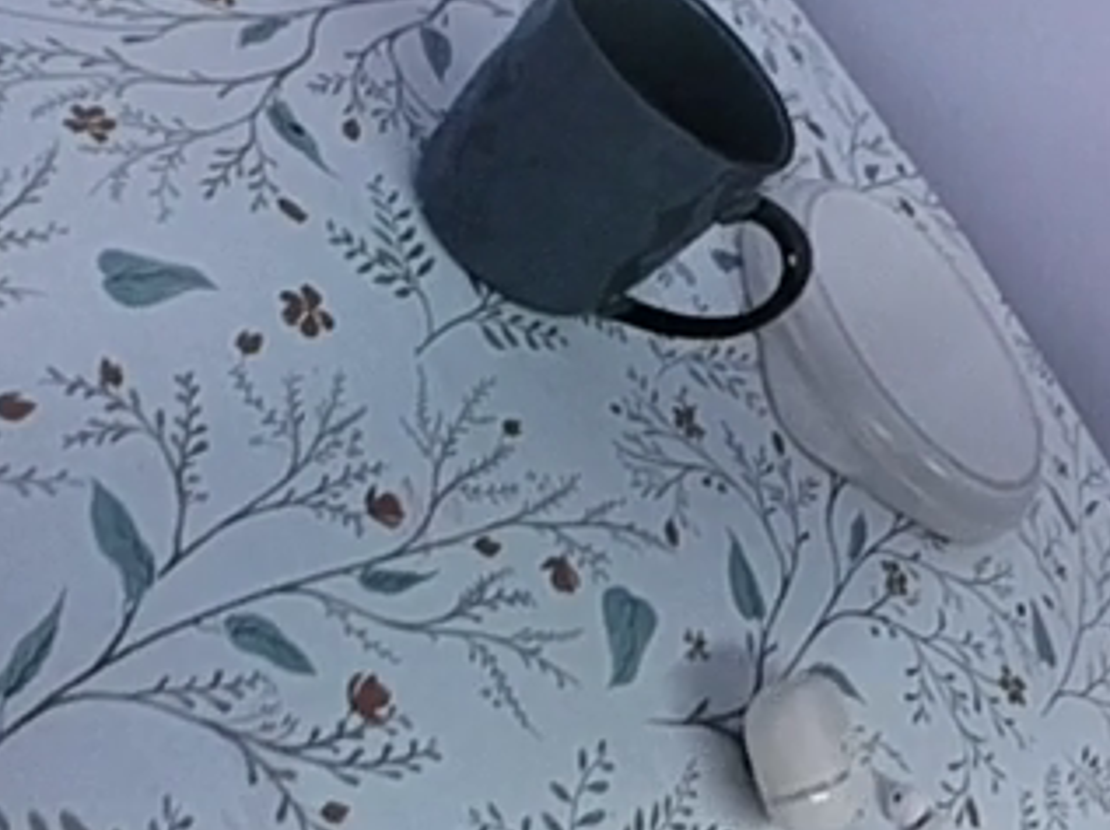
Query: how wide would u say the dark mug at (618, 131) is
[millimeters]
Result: Around 117 millimeters across.
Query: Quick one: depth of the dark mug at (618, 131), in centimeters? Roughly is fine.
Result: It's roughly 31 centimeters from the lens.
